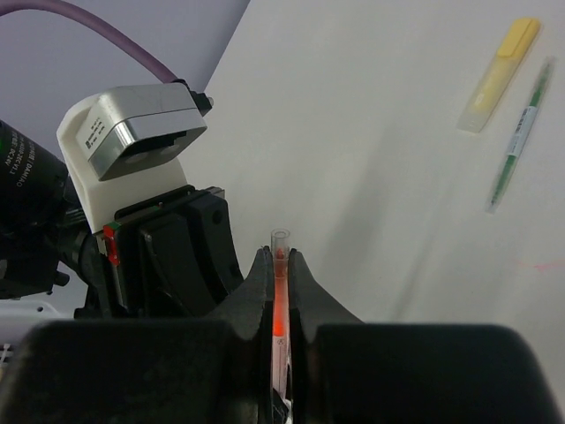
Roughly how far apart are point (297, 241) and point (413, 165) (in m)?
0.157

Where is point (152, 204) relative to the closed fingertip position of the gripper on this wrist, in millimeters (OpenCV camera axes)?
(-65, -25, 22)

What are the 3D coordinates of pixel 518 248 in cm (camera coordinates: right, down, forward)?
(18.8, 2.7, 27.7)

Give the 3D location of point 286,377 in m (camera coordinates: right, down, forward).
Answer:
(0.000, 0.084, 0.178)

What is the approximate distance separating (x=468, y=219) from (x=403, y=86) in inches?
7.18

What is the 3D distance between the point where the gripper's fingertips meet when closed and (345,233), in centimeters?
24.2

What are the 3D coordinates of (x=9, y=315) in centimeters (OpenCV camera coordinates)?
(-28.1, 10.1, 34.7)

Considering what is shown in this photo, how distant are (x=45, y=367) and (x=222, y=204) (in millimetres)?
157

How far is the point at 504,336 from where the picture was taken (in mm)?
34

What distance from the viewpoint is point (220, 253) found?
0.606ft

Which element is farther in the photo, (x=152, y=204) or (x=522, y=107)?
(x=522, y=107)

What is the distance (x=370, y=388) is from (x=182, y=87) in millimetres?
148

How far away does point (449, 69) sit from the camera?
370 millimetres

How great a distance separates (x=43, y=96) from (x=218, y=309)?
64.6 centimetres

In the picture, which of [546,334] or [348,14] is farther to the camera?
[348,14]

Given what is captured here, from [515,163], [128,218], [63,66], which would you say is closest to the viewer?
[128,218]

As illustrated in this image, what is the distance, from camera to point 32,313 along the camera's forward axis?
0.354m

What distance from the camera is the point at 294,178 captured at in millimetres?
457

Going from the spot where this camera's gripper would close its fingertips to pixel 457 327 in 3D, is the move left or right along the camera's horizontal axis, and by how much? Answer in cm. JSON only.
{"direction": "right", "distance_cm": 1.9}

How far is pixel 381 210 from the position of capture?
14.32 inches

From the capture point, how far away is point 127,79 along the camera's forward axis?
639 mm

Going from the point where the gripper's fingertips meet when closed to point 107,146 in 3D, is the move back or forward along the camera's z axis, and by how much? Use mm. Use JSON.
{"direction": "back", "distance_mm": 19}

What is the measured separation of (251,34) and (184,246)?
2.007ft

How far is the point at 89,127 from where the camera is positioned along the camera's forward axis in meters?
0.132

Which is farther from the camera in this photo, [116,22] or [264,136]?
[116,22]

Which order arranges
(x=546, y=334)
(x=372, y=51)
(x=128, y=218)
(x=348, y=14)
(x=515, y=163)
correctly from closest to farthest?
(x=128, y=218)
(x=546, y=334)
(x=515, y=163)
(x=372, y=51)
(x=348, y=14)

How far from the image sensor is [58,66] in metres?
0.563
